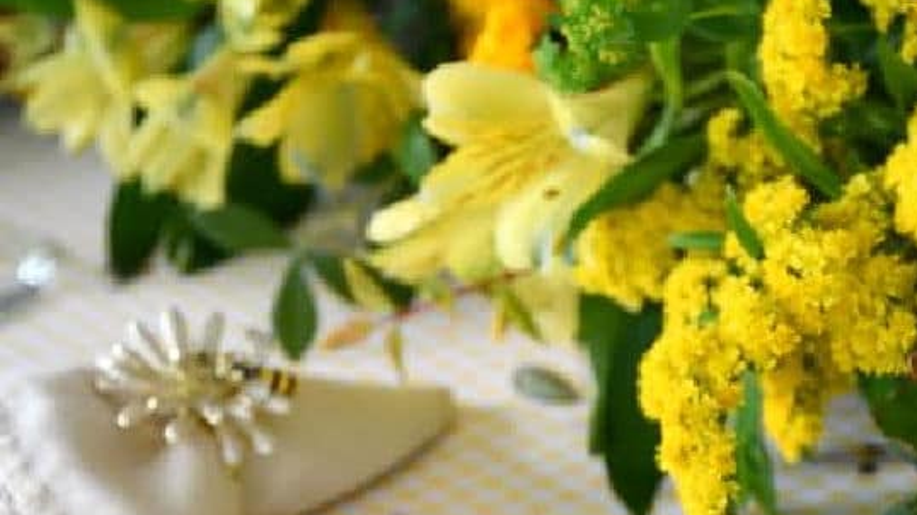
Prompt: What depth would a depth sensor at the camera report for the yellow goldenrod flower near (776, 335)?
Response: 88.9 centimetres

Prompt: does the flower-shaped napkin ring near (195, 386) exceed 70 centimetres in distance from the camera
Response: yes

Prompt: how far away is the pale yellow alstroemeria near (505, 171) from the yellow goldenrod flower near (776, 335)
Response: 11.5 centimetres

